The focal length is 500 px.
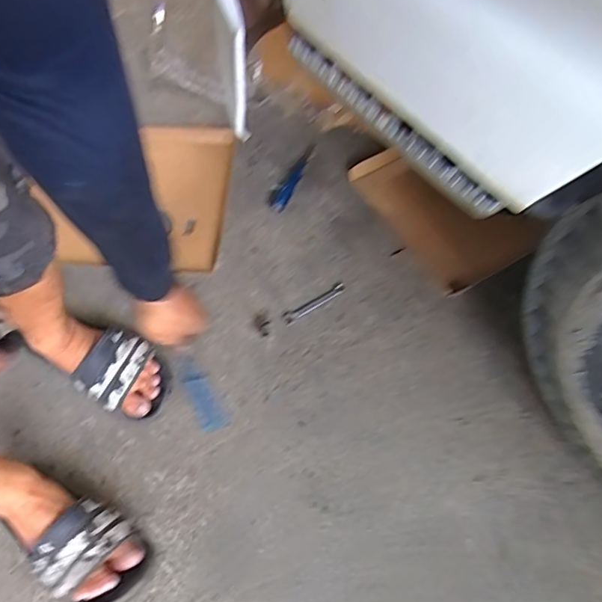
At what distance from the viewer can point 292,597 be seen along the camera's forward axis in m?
0.695

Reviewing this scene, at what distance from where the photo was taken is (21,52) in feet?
0.990

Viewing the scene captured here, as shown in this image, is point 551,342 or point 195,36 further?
point 195,36

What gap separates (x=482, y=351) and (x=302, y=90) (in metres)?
0.655

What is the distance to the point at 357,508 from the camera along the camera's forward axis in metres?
0.740

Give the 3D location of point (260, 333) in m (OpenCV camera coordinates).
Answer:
(-0.070, 0.056, 0.872)

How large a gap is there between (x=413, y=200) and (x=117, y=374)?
61.8 cm

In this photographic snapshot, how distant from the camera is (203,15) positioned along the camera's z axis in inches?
53.00

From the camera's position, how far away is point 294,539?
0.733 m

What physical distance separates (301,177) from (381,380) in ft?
1.513

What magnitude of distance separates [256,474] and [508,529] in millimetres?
387

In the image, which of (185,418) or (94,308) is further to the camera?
(94,308)

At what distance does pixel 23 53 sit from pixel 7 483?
0.535m

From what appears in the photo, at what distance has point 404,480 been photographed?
2.481ft

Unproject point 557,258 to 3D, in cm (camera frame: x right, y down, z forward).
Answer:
(30.4, -5.1, 58.1)

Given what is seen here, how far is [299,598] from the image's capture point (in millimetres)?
694

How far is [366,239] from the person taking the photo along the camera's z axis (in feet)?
3.198

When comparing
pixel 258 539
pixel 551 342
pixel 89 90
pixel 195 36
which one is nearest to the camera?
pixel 89 90

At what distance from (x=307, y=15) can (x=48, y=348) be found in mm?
587

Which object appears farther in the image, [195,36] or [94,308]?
[195,36]

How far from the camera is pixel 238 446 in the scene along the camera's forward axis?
793 mm

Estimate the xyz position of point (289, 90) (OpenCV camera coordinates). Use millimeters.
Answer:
(-24, -457, 1081)

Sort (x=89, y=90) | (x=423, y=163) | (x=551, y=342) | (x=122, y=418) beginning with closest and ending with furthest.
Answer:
1. (x=89, y=90)
2. (x=423, y=163)
3. (x=551, y=342)
4. (x=122, y=418)
